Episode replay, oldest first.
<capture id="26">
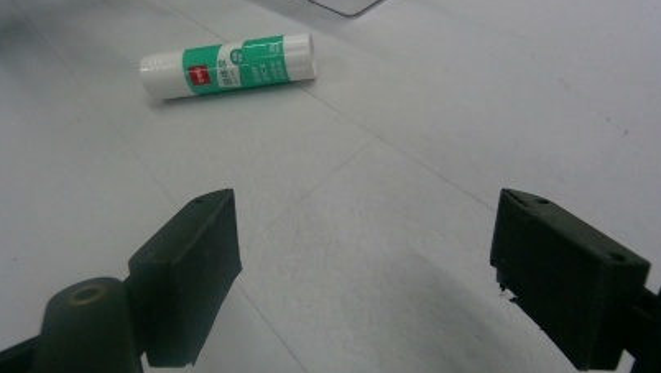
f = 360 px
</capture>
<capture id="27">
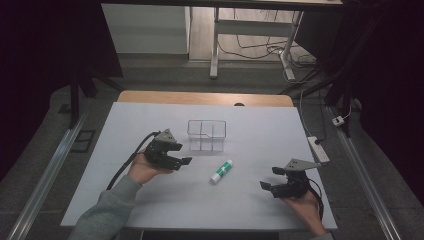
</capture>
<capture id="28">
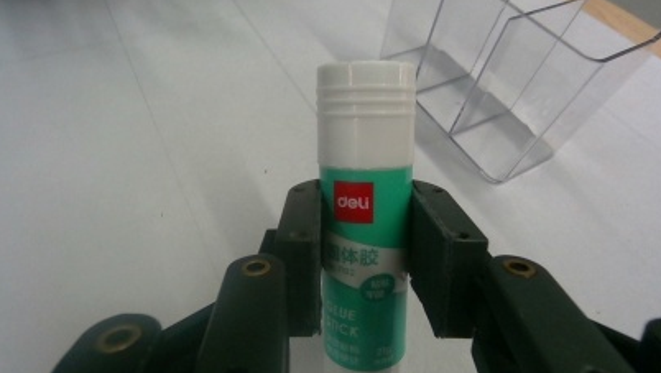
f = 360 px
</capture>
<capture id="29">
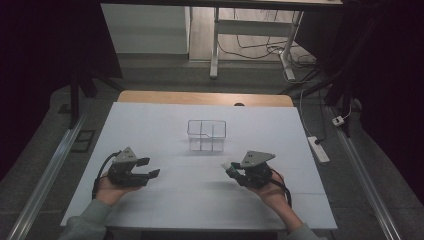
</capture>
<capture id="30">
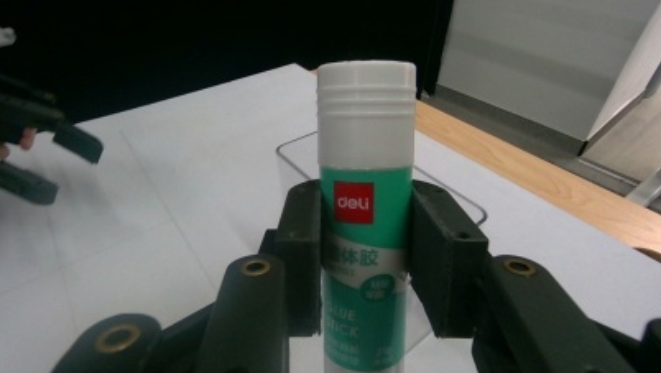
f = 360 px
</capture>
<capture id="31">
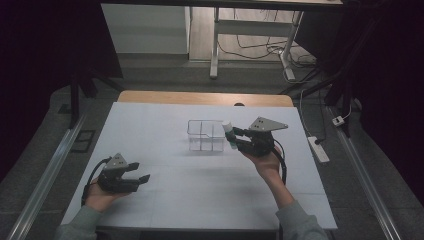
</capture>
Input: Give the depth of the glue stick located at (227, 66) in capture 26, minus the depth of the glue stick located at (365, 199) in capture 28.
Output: 11.4 centimeters
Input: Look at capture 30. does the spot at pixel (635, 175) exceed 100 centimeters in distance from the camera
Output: Yes
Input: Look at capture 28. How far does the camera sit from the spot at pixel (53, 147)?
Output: Approx. 19.7 centimeters
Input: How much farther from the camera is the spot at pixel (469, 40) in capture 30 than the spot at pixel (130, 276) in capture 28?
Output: 151.6 centimeters
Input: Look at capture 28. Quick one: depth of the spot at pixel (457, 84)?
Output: Approx. 20.5 centimeters
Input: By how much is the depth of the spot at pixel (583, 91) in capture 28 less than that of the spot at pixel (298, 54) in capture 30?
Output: 92.4 centimeters
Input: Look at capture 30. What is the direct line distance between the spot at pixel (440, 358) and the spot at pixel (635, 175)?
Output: Approx. 159.9 centimeters
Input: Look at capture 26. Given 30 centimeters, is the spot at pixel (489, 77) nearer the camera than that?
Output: Yes
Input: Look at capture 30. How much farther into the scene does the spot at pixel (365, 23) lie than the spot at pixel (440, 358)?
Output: Approx. 102.8 centimeters
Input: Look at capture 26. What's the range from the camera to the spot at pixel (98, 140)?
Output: Approx. 20.5 centimeters
